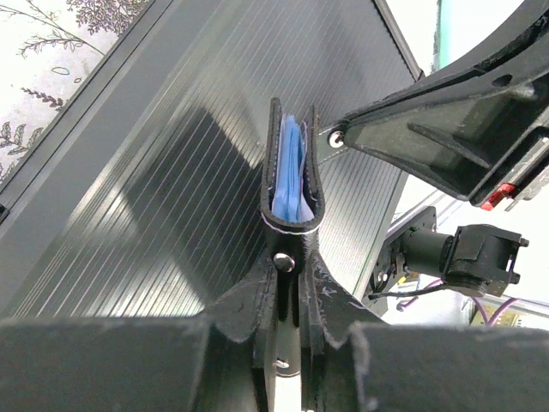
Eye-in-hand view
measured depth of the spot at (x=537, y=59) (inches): 6.1
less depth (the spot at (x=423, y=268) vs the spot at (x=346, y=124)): spot at (x=346, y=124)
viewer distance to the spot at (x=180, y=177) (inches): 6.4
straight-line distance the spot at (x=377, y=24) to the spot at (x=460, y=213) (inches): 19.3
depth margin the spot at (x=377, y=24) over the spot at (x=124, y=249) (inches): 3.9
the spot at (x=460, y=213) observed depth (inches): 25.1
